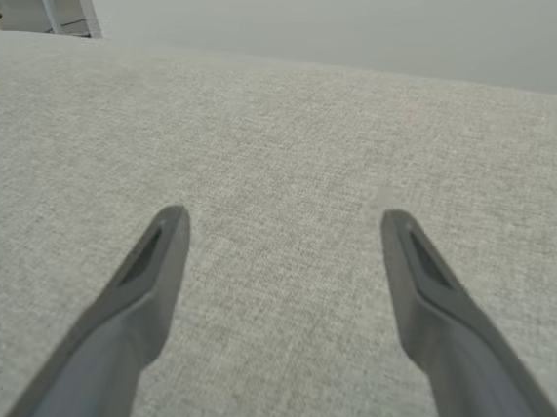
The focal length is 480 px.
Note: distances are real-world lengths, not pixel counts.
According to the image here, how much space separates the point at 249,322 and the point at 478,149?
0.127 metres

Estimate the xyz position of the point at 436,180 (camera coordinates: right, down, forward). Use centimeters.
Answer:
(6.1, -1.1, 18.4)

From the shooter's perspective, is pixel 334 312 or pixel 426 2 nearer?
pixel 334 312

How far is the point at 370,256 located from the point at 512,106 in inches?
5.44

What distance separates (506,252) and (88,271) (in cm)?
13.5

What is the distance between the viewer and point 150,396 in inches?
4.87

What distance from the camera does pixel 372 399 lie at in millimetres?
119

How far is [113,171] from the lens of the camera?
0.672ft

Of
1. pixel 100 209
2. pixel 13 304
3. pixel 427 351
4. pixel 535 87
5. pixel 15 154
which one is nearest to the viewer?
pixel 427 351

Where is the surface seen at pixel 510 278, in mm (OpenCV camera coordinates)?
(69, 21, 144)

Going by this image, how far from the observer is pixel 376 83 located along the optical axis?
27.7 cm

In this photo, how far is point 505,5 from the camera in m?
0.435

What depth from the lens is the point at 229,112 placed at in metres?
0.243

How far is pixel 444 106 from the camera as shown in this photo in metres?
0.244

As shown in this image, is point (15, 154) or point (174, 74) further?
point (174, 74)

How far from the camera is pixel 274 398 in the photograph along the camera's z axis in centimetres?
12.1

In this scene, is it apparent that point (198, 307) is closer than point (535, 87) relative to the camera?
Yes

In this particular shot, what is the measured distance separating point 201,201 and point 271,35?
0.443 meters

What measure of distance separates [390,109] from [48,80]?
8.48 inches

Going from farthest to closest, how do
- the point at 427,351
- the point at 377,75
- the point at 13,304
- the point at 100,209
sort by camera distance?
the point at 377,75, the point at 100,209, the point at 13,304, the point at 427,351

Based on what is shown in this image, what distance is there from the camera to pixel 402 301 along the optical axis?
9.0cm

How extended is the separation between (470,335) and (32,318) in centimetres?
12.7

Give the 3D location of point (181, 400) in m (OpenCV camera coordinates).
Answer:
(-0.024, 0.048, 0.122)
